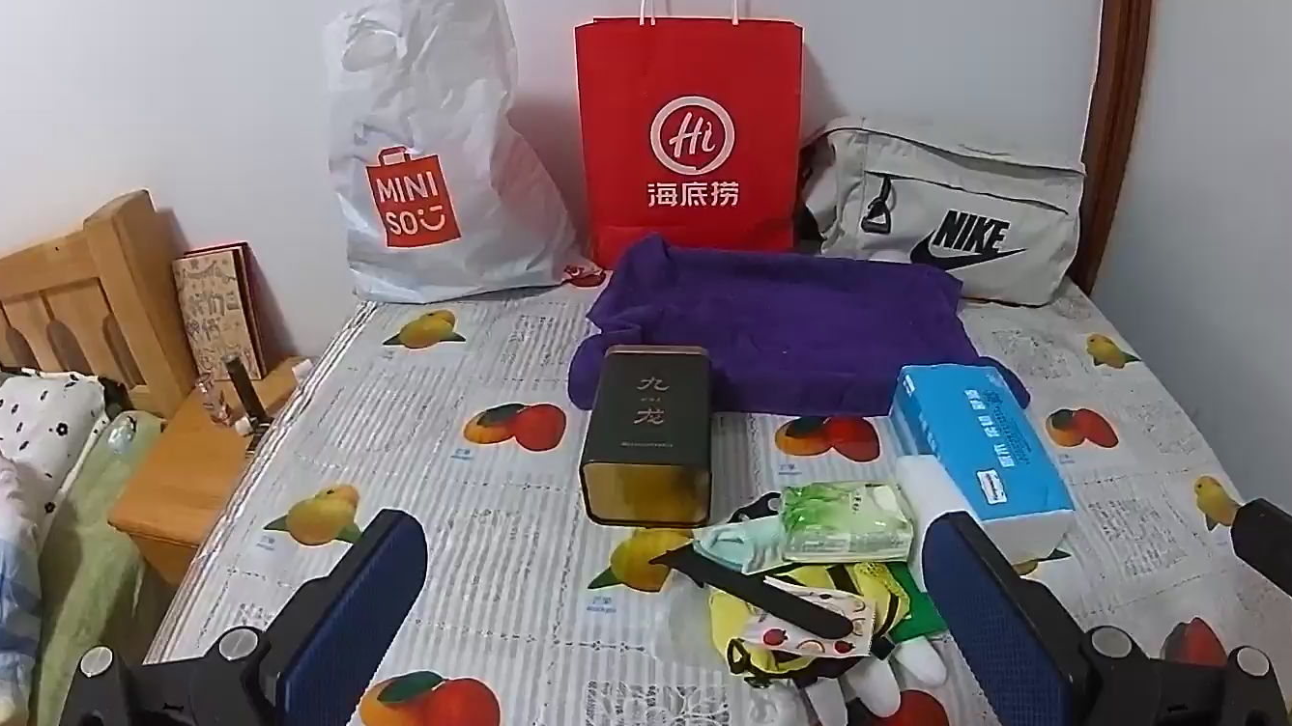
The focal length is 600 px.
(1) Looking at this photo, is the purple towel @ 783,333 or the white Miniso bag @ 424,157 farther from where the picture was taken?
Solution: the purple towel
(2) Not the length, the width: how wide is the dark tea tin @ 646,437 (centimeters)? No need to be exact.
Solution: roughly 8 cm
(3) So how far away from us is the green wet-wipe pack @ 846,521 in this picture (centimeters)? No need to be exact.
Solution: roughly 31 cm
(4) Identify whichever of the dark tea tin @ 646,437 and the grey Nike bag @ 947,226 lies farther from the camera.
Solution: the grey Nike bag
(5) Compare the depth of the blue tissue pack @ 981,448 and the red paper bag @ 691,139. Which is farther?
Solution: the red paper bag
